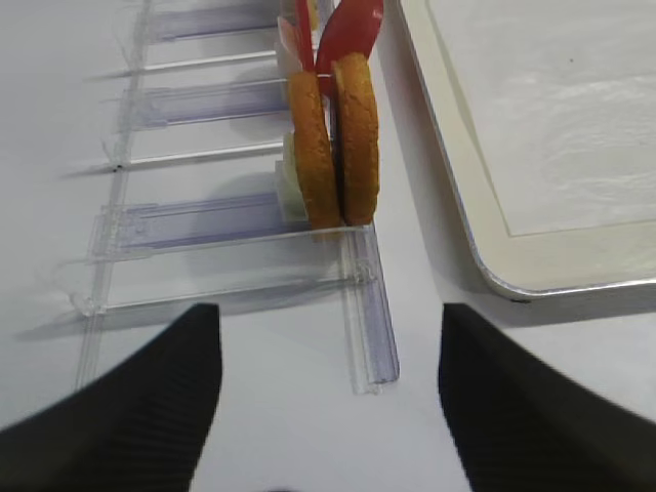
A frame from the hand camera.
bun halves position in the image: column 358, row 144
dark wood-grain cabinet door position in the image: not in frame
